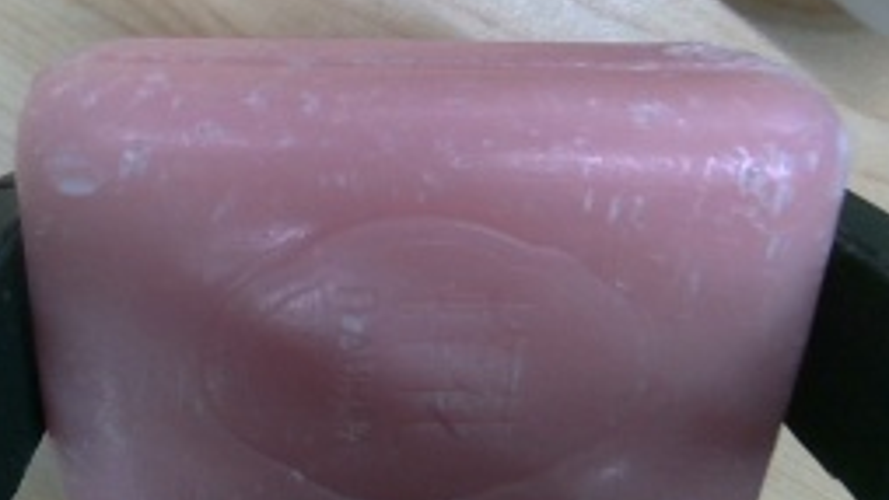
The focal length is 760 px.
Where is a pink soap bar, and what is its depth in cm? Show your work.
Pixel: (425, 267)
Edge pixels: (33, 291), (813, 291)
Apparent size = 813 - 33 = 780 px
True size ≈ 7.4 cm
Distance = focal length × true size / apparent size = 760 × 7.4 / 780 = 7.2 cm
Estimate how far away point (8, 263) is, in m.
0.072
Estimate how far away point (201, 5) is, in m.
0.113
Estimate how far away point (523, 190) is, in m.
0.066
